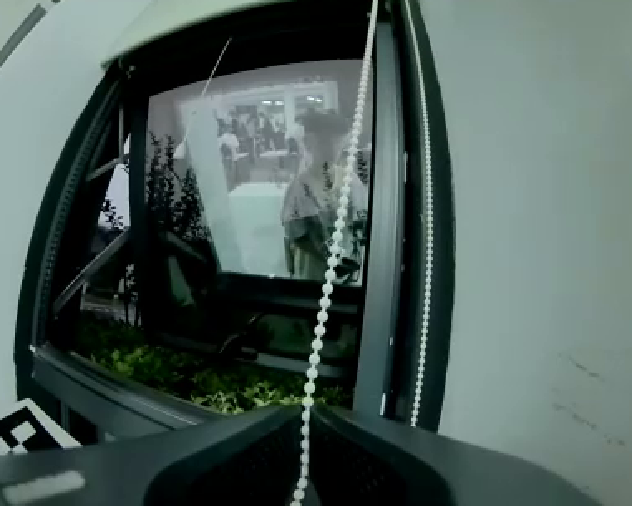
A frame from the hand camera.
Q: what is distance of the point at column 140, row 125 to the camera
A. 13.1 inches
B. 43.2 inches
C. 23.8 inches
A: C
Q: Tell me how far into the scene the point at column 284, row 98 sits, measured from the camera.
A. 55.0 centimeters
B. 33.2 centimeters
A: A
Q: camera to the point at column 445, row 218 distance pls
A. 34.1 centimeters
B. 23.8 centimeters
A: B
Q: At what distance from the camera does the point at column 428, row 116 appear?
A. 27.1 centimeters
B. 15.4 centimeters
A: A
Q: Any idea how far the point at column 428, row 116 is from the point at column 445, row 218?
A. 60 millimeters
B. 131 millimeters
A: B
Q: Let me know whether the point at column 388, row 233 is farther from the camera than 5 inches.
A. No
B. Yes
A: B
